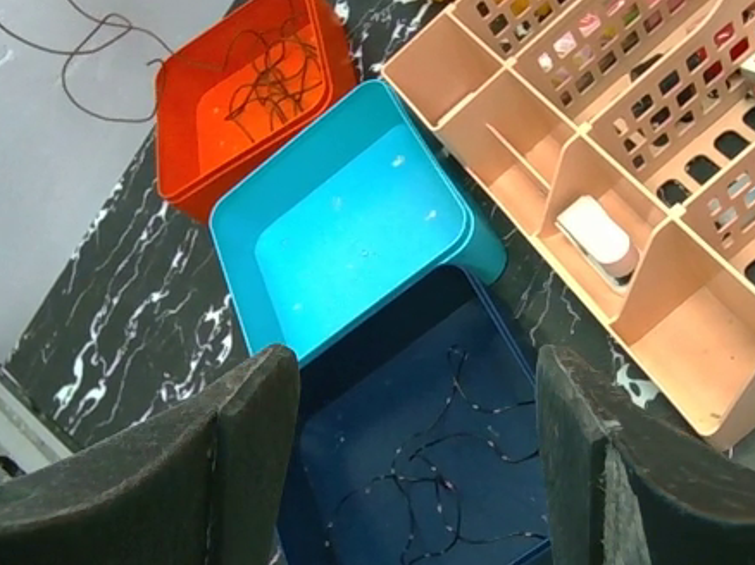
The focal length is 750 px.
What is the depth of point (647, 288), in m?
0.410
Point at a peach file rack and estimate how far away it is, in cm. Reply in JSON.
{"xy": [619, 119], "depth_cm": 44.2}
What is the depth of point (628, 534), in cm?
7.5
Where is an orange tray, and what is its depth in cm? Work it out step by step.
Position in the image: (254, 80)
Edge pixels: (156, 167), (330, 9)
Size in the image = sqrt((330 - 156)^2 + (167 - 9)^2) = 235 px
Actual size: about 21.1 cm
Depth = focal length * actual size / size in the image = 750 * 21.1 / 235 = 67.3 cm
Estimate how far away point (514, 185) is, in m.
0.528
